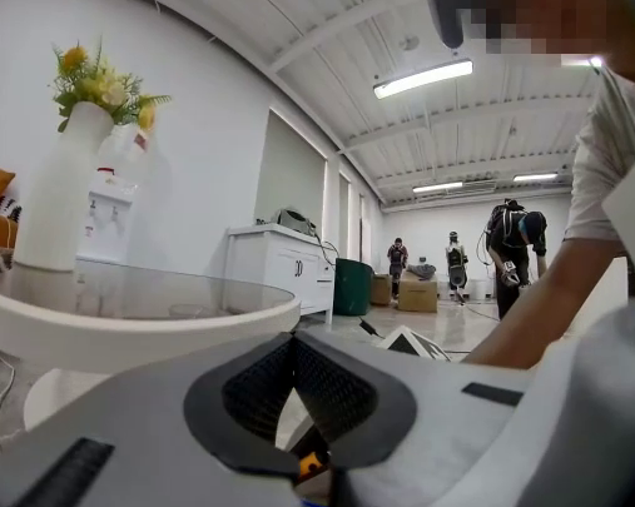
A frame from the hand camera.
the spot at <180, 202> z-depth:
1.11 m
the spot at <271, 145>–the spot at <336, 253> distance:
1.50 m
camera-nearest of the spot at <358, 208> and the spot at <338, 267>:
the spot at <338, 267>
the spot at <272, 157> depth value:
2.03 m
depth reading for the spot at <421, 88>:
1.83 m
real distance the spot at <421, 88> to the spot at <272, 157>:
2.20 m
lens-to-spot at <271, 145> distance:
2.01 m
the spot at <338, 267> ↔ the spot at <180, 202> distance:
1.72 m
